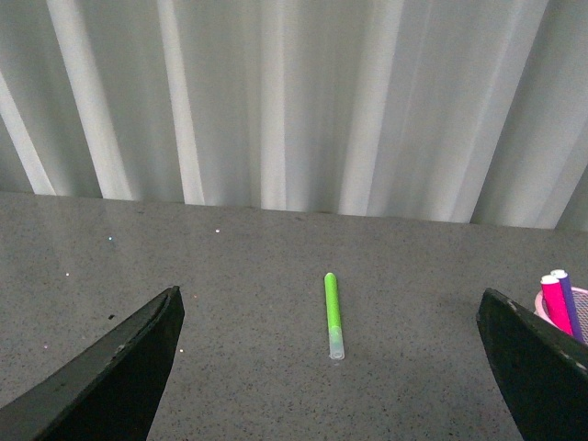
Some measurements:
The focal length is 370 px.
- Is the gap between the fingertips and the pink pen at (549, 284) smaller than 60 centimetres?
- yes
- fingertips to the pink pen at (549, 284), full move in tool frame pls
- right 22.9 centimetres, down 14.6 centimetres, forward 18.6 centimetres
